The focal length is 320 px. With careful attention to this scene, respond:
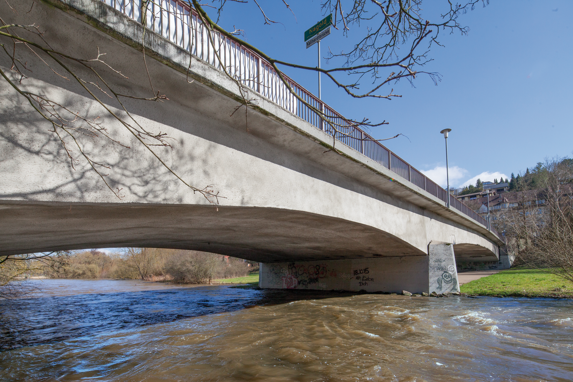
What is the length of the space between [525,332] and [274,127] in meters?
7.12

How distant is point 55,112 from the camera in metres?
3.56

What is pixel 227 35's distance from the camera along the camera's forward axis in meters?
2.91

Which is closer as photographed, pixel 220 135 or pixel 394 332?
pixel 220 135

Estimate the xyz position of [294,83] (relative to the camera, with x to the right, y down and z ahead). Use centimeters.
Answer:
(19, -257, 760)

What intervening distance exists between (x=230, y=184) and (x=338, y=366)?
137 inches

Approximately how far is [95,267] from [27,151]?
47302 mm

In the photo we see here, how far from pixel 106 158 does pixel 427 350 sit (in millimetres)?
6068

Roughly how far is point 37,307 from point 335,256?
14.1 m

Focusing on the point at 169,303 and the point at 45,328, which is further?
the point at 169,303

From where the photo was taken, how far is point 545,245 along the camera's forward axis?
12.1m

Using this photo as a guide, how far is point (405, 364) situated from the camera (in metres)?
4.86

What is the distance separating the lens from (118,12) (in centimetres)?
393

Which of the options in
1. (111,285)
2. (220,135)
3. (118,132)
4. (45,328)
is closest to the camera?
(118,132)

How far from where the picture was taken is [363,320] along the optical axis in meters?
8.75

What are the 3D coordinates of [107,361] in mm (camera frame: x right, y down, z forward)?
(-3145, 2997, 5555)

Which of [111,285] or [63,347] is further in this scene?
[111,285]

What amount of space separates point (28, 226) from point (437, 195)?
15389 mm

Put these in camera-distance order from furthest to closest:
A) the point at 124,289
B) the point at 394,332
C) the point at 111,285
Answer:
the point at 111,285, the point at 124,289, the point at 394,332

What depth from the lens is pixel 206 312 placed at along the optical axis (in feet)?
37.1

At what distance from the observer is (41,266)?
14055 mm

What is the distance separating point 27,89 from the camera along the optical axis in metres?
3.51

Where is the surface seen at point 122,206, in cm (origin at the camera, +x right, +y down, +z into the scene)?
(-241, 23, 464)
